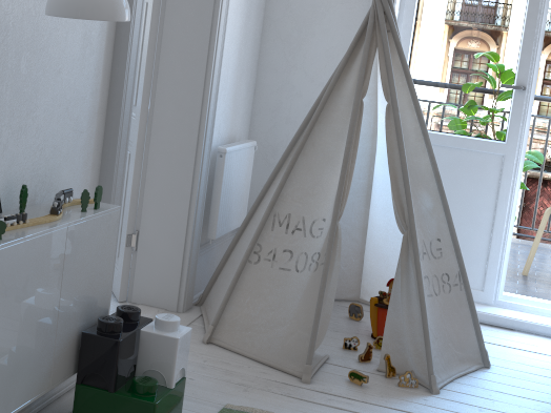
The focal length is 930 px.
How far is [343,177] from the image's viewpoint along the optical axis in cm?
345

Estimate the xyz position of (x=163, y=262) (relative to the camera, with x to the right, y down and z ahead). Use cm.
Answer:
(-46, 23, 385)

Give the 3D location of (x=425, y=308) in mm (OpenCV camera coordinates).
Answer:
(536, 363, 3412)

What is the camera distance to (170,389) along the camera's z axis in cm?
266

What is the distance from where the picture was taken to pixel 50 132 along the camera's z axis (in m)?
2.59

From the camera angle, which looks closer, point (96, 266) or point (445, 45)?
point (96, 266)

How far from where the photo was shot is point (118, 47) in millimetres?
2877

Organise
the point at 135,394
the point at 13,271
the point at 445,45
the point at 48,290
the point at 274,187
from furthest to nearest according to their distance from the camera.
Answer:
the point at 445,45 > the point at 274,187 > the point at 135,394 > the point at 48,290 > the point at 13,271

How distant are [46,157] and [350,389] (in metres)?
1.38

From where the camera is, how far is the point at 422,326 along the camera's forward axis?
344cm

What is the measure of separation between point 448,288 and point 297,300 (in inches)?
24.5

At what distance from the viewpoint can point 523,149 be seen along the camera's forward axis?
438cm

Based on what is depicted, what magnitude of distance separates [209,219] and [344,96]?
2.61 ft

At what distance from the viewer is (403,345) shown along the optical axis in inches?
140

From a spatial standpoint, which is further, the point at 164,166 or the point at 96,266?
the point at 164,166

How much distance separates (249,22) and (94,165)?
1580mm

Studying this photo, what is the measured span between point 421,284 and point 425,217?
1.09ft

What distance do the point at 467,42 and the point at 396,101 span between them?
99 cm

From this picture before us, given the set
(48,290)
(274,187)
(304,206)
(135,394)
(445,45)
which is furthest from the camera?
(445,45)

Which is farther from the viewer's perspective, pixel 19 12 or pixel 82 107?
pixel 82 107

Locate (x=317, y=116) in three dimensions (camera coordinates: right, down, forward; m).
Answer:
(0.16, -0.35, 3.61)

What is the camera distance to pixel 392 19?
3612 mm

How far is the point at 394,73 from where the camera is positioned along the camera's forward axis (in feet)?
12.0
